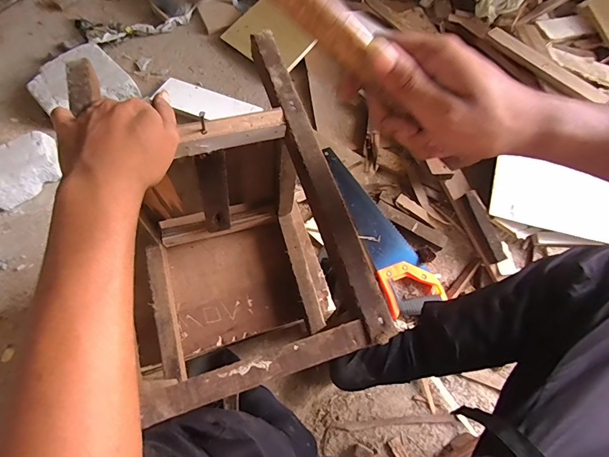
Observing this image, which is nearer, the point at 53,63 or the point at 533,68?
the point at 53,63

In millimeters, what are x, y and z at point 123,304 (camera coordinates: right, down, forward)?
(-110, 46, 217)

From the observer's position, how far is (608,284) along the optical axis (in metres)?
0.53

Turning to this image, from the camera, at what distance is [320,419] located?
70.1 centimetres

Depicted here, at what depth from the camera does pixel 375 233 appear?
0.80 meters

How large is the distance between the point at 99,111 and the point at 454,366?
0.59 m

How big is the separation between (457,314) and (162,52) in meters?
0.97

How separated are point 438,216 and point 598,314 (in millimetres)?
369

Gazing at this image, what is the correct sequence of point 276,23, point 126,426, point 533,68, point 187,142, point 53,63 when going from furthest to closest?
point 276,23 → point 533,68 → point 53,63 → point 187,142 → point 126,426

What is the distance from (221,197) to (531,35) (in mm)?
1045

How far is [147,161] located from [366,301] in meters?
0.20

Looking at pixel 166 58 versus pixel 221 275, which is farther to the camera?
pixel 166 58

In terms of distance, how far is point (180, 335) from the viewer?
498 mm

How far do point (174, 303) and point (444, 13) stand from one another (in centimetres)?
111.7

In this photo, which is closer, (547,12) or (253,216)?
(253,216)

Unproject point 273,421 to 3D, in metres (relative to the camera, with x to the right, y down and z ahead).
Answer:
(-0.046, 0.279, 0.539)

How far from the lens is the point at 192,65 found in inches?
37.64

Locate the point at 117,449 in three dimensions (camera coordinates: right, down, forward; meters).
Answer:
(-0.093, 0.108, 0.179)

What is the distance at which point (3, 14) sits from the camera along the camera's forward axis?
0.94m

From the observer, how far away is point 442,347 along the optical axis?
58.9cm

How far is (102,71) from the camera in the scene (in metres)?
0.82

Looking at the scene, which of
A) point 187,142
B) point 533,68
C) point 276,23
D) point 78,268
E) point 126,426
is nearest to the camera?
point 126,426

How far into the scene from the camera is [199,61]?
0.96 metres
